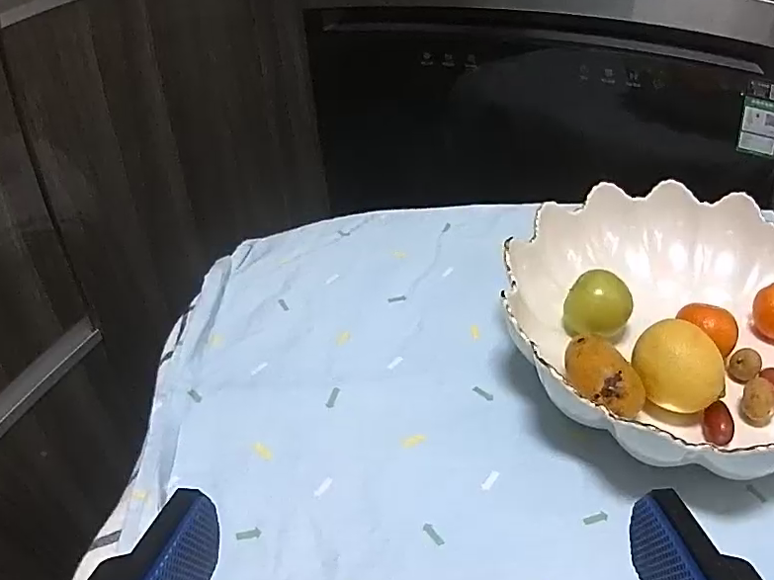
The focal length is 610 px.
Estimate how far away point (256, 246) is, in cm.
55.0
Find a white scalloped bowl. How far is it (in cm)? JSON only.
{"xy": [675, 247], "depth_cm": 46.4}
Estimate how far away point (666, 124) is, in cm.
60.4
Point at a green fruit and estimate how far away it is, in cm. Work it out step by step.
Pixel: (598, 305)
Edges: (564, 301), (633, 301)
Size in the image = 633 − 564 = 69 px
Actual size ≈ 4.8 cm
Distance = focal length × actual size ÷ size in the image = 610 × 4.8 ÷ 69 = 42.4 cm
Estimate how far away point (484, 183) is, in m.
0.752
